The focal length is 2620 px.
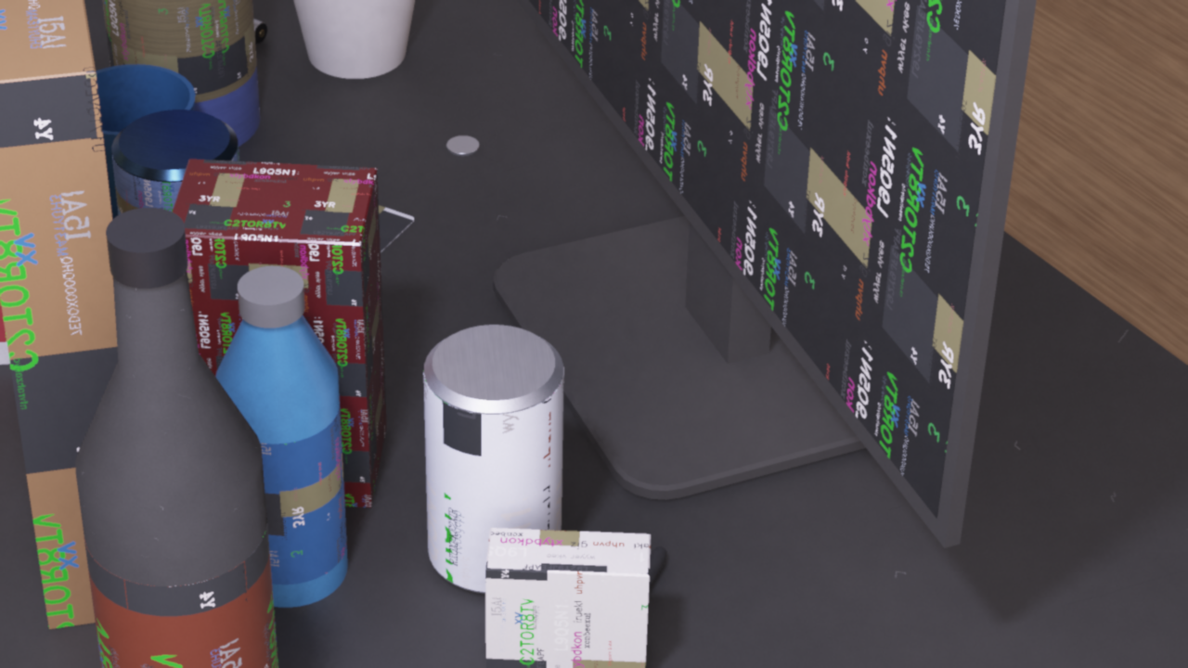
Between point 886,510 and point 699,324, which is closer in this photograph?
point 886,510

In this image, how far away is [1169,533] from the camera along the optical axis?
133.1cm

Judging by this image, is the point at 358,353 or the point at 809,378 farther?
the point at 809,378

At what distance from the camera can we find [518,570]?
1199 millimetres

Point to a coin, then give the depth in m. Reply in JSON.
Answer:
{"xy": [462, 146], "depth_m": 1.597}

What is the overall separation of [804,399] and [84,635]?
397mm

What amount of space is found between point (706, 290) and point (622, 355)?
0.06 m

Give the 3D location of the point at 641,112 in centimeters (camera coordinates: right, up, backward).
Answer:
(2.6, 12.0, -142.5)

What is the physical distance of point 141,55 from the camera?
1.54m

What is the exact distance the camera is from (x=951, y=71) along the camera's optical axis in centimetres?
108.5

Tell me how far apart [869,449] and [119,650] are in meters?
0.37

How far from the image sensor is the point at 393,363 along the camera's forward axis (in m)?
1.43

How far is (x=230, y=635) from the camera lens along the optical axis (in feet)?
3.60

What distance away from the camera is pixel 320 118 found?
162.2 centimetres

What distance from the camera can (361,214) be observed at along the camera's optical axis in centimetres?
125.3

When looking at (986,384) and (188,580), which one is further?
(986,384)

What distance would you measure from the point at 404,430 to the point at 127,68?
301mm

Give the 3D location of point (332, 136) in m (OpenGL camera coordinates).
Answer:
(-0.160, 0.121, -1.606)
